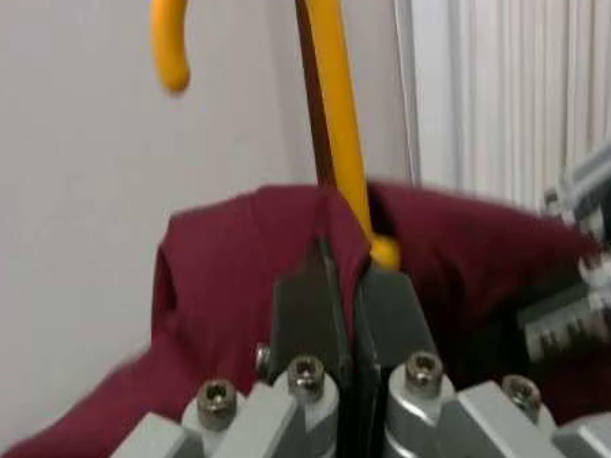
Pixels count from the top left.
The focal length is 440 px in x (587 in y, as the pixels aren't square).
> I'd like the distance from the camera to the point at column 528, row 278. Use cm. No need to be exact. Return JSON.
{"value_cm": 18}
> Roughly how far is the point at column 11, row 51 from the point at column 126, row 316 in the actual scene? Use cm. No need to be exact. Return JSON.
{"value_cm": 29}
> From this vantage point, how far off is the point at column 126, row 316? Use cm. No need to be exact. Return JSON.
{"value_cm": 64}
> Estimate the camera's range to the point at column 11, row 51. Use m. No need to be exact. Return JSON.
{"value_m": 0.51}
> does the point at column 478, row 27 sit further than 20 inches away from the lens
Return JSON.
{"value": true}
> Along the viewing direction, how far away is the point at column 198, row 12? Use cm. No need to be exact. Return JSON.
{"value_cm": 69}
